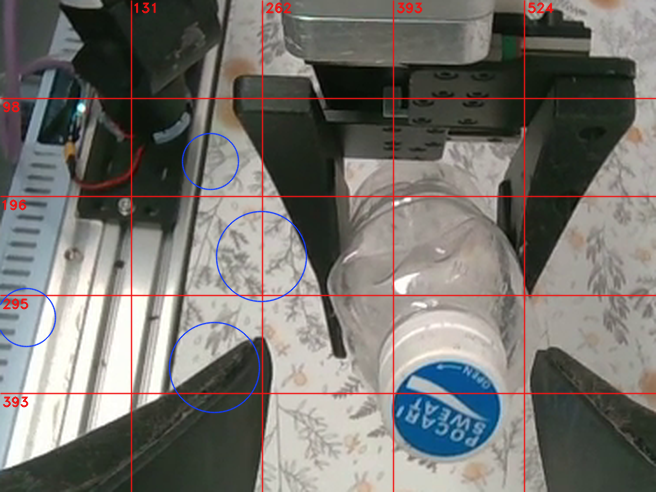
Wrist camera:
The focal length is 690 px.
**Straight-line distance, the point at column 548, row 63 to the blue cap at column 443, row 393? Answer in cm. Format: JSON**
{"result_cm": 9.2}

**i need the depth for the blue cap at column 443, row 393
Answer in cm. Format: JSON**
{"result_cm": 14.7}

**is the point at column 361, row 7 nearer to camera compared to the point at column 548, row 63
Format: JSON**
{"result": true}

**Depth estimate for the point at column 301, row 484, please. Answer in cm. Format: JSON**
{"result_cm": 46.7}

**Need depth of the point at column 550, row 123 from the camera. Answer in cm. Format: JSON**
{"result_cm": 18.3}

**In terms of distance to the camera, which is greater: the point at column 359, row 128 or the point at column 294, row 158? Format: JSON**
{"result": "point at column 359, row 128"}

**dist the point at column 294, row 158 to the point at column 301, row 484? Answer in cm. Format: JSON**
{"result_cm": 32.1}

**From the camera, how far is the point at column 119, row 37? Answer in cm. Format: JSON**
{"result_cm": 43.9}

